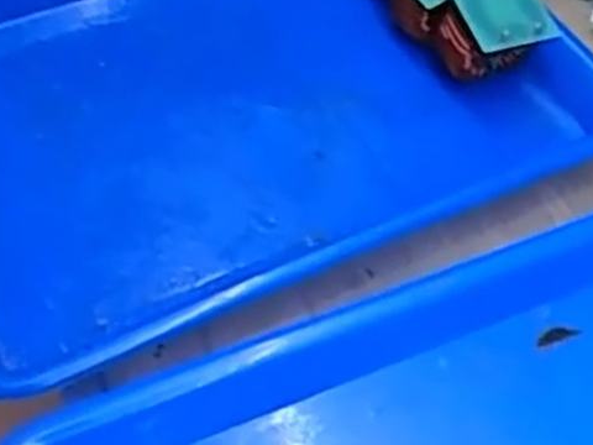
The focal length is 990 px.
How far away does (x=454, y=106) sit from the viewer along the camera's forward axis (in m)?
0.512

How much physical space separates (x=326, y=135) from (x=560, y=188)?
0.119 m

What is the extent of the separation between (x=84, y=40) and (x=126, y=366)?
22.2 cm

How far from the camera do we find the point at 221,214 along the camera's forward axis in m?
0.464

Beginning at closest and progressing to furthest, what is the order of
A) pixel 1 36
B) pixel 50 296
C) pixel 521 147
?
pixel 50 296 → pixel 521 147 → pixel 1 36

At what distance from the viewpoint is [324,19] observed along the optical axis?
56.1 cm

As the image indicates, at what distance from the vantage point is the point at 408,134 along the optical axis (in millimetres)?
498

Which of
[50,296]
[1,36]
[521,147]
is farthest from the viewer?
[1,36]

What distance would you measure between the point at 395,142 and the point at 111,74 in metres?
0.153

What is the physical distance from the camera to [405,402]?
15.82 inches

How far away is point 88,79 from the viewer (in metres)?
0.525

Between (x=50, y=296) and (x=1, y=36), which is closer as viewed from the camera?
(x=50, y=296)

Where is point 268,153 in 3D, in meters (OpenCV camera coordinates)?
(-0.013, -0.033, 0.489)

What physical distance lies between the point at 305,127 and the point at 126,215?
100 millimetres

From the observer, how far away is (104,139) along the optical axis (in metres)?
0.500

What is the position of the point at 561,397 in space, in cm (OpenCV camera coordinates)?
(11.1, 7.4, 40.7)

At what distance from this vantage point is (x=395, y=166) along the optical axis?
1.569 feet

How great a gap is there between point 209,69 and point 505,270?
0.197 meters

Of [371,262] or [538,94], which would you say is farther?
[538,94]

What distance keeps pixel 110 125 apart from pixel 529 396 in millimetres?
245

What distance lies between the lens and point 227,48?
0.537 meters

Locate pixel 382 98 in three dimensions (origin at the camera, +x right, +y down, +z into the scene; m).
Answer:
(0.045, -0.065, 0.519)

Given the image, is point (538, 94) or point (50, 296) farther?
point (538, 94)
